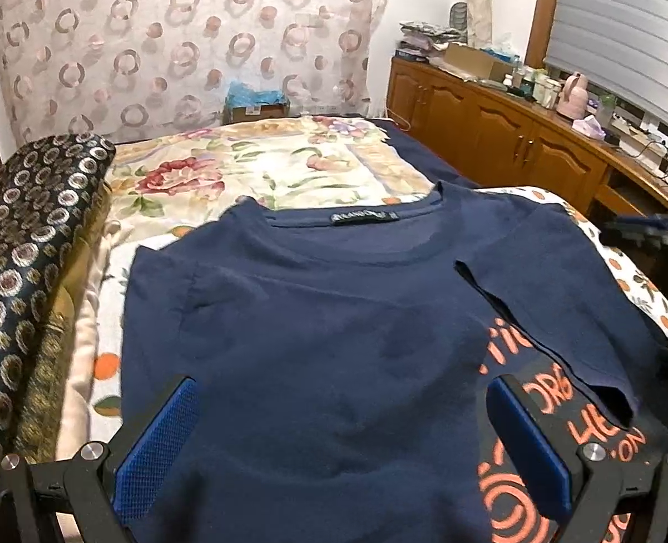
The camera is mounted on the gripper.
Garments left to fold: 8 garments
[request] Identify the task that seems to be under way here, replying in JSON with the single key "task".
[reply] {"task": "folding a T-shirt"}
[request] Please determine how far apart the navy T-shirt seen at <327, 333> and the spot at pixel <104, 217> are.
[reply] About 20.4 centimetres
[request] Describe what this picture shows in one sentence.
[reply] A gripper with two blue-padded fingers is held over a navy T-shirt with orange lettering, spread on a bed with floral covers, with a curtain and wooden cabinets behind it.
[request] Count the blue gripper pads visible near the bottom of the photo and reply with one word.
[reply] Two
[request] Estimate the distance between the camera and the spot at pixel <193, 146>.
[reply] About 101.8 centimetres
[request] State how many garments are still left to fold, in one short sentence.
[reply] There are 8 garments left to fold.
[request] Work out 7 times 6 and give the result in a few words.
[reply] It is 42.
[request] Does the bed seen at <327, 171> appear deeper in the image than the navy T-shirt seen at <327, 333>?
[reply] Yes
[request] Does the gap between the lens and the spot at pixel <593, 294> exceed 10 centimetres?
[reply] Yes
